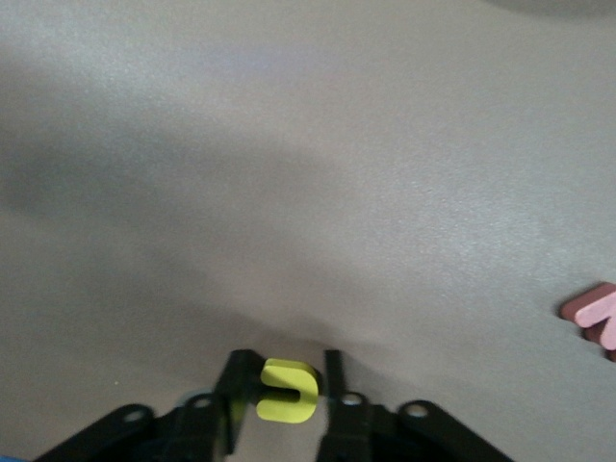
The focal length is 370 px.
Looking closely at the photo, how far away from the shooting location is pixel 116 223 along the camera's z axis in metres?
0.153

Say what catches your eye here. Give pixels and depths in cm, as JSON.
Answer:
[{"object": "yellow letter", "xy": [309, 392], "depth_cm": 15.0}]

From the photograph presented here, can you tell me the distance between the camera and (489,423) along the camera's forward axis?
0.158 m

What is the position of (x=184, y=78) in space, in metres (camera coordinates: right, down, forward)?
(-0.050, -0.061, 0.147)

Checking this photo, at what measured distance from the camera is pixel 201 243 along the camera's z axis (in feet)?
0.501

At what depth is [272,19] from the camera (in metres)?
0.145

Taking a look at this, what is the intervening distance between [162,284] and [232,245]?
0.111 ft

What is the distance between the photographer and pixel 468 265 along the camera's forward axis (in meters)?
0.152

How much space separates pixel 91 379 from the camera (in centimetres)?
15.8

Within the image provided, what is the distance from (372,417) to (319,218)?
0.075 metres

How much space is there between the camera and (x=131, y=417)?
107 millimetres

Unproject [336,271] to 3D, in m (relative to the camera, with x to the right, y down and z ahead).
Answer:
(0.011, 0.016, 0.153)

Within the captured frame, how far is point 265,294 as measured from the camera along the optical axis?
0.506 feet

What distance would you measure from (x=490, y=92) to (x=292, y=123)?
3.12 inches

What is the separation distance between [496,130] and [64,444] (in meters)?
0.176
